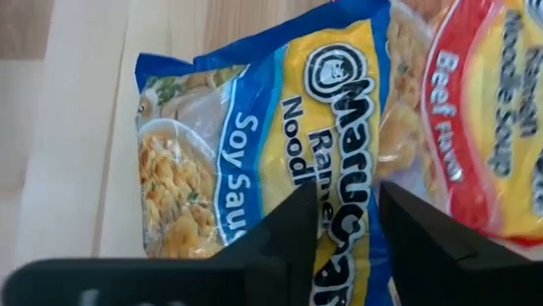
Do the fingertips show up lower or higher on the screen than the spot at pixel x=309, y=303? higher
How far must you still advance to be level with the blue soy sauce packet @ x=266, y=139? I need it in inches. 0.4 inches
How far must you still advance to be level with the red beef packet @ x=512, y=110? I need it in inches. 1.0 inches
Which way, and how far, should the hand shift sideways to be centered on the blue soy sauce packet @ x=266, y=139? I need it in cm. left by 2.9 centimeters
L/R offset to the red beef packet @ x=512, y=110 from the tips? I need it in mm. right by 67 millimeters
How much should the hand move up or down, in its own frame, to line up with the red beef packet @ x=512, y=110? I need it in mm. up by 23 millimeters
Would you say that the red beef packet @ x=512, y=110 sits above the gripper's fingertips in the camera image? yes
